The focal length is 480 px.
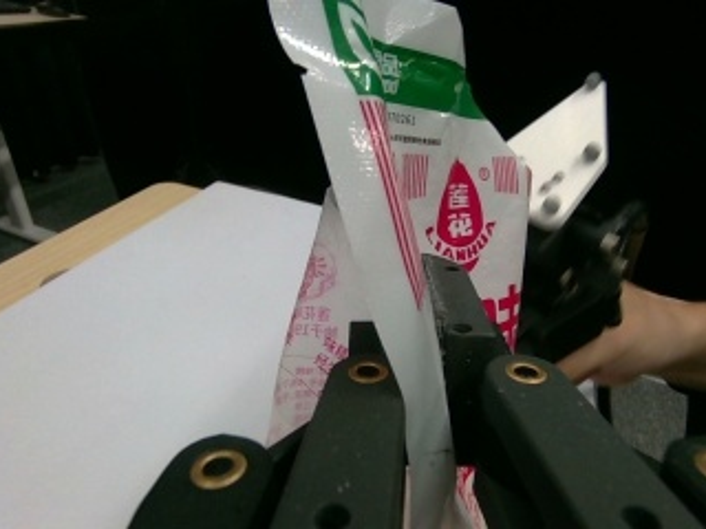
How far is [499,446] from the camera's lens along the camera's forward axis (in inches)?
2.80

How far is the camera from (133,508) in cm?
29.3

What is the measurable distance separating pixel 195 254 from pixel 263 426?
246 mm

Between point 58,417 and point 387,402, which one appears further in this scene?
point 58,417

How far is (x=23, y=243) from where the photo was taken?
1.727 m

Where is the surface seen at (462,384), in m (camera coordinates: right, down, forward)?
(0.019, 0.021, 0.081)

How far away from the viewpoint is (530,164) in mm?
203

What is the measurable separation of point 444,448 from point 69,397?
1.201 feet

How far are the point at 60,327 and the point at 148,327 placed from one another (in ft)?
0.239

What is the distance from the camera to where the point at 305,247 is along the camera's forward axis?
0.555m

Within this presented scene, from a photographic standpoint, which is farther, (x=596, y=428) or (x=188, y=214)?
(x=188, y=214)

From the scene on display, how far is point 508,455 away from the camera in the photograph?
6.8 centimetres

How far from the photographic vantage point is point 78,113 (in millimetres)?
2186

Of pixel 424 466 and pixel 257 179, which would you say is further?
pixel 257 179

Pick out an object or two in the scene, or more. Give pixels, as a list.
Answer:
- bag [404,188]

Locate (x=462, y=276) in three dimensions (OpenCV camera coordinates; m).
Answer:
(0.025, 0.003, 0.109)

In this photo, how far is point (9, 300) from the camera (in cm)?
47.5

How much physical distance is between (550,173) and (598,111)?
41 millimetres
